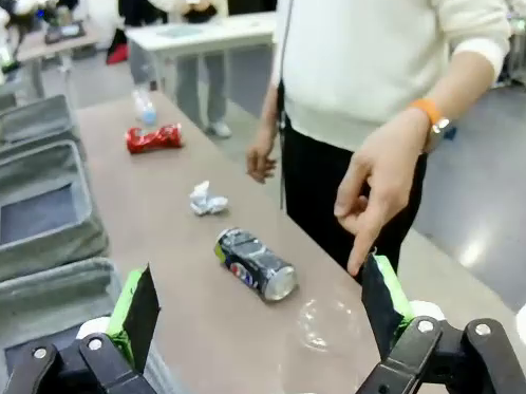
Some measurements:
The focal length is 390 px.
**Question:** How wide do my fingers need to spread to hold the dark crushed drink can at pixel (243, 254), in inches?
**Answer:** 2.1 in.

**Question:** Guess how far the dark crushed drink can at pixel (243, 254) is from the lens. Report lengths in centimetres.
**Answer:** 48.6 cm.

